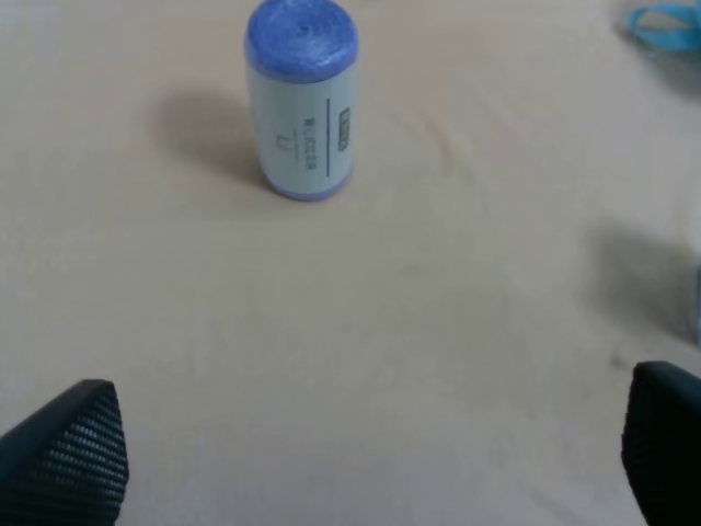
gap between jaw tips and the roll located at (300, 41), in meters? 0.276 metres.
